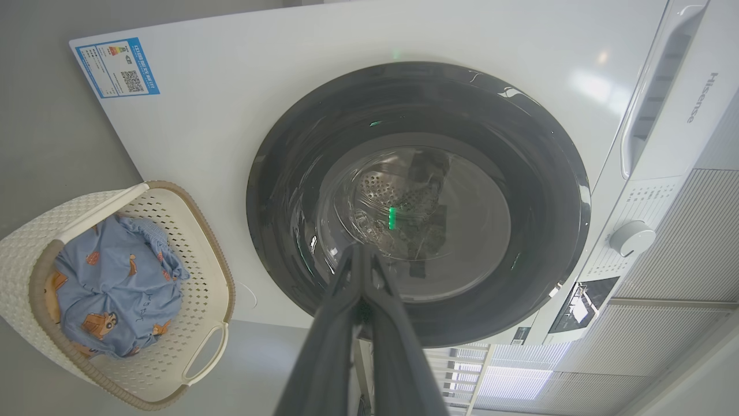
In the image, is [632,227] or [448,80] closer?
[448,80]

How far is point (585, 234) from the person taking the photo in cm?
35.9

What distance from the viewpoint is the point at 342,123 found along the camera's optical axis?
1.087 feet

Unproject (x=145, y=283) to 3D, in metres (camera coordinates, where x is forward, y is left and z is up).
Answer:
(0.392, 0.310, -0.114)

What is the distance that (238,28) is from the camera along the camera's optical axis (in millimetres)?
314

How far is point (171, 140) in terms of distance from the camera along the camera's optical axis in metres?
0.40

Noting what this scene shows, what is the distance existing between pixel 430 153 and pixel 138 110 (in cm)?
40.6

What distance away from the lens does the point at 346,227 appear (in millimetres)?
506

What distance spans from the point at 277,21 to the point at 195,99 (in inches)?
5.96

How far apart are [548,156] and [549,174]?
2.4 centimetres

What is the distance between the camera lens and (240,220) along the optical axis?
0.47m

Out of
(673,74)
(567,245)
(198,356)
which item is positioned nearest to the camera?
(673,74)

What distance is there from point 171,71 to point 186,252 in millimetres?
285

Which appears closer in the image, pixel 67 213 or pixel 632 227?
pixel 67 213

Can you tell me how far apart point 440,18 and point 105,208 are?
0.41 meters

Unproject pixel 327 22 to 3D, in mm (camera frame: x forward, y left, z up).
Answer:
(303, 44, 190)

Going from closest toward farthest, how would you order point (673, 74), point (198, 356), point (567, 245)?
point (673, 74), point (567, 245), point (198, 356)

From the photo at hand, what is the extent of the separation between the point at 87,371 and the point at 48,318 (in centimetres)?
7.4

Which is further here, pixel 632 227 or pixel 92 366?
pixel 632 227

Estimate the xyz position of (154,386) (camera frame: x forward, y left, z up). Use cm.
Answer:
(39.1, 30.1, -26.2)

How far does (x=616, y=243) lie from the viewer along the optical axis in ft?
1.29

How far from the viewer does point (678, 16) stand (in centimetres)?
25.2

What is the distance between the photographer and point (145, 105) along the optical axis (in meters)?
0.38
